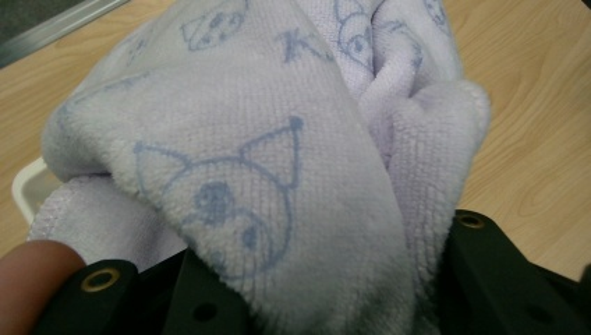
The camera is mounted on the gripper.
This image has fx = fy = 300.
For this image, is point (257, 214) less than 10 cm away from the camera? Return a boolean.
true

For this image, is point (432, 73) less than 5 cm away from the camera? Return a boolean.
false

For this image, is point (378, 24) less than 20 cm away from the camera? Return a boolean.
true

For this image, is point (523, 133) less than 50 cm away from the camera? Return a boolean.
true

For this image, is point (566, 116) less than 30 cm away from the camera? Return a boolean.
false

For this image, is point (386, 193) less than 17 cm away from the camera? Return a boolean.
true

